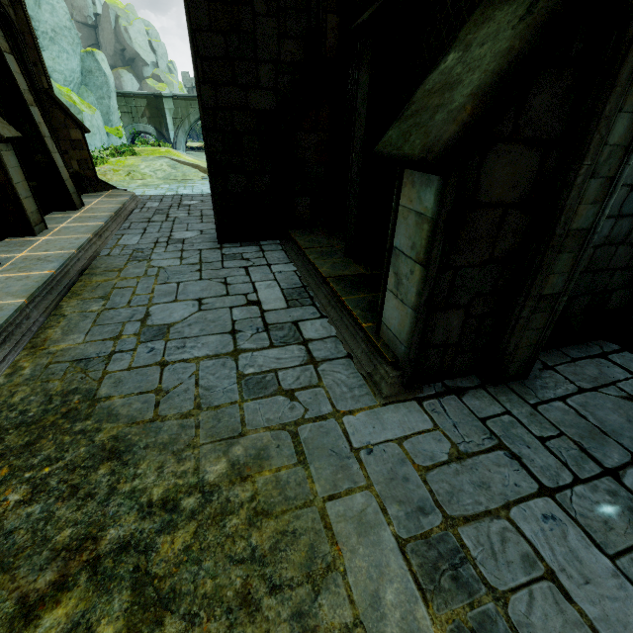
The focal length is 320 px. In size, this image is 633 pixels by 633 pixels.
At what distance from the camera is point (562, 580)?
7.08 ft

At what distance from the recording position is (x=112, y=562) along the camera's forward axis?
2176 millimetres

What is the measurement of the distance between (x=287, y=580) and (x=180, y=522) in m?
0.91

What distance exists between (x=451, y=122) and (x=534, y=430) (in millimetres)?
3012

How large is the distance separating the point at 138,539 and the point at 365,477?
70.7 inches

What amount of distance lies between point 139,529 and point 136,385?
66.9 inches

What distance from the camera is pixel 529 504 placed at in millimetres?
2586

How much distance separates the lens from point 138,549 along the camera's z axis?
226 cm

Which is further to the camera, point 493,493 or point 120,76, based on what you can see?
point 120,76

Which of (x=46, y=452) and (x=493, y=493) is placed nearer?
(x=493, y=493)

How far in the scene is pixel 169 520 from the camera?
243 centimetres

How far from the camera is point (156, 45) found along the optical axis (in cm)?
5212

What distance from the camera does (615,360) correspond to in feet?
14.0

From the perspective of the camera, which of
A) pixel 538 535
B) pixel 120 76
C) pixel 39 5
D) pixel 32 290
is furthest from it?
pixel 120 76

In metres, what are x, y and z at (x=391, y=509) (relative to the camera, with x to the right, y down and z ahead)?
(0.60, 1.54, 2.53)

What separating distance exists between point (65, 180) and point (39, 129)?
131 cm

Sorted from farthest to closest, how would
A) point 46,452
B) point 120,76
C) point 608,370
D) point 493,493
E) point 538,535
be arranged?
point 120,76 > point 608,370 > point 46,452 > point 493,493 > point 538,535

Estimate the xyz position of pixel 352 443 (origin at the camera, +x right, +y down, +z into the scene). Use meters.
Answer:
(0.35, 1.23, 3.05)

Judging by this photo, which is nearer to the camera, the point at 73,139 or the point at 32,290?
the point at 32,290

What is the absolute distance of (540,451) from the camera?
304cm

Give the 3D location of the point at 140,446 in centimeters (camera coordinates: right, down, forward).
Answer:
(-165, 122, 297)

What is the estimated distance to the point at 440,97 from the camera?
8.35ft

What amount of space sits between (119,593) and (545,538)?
118 inches
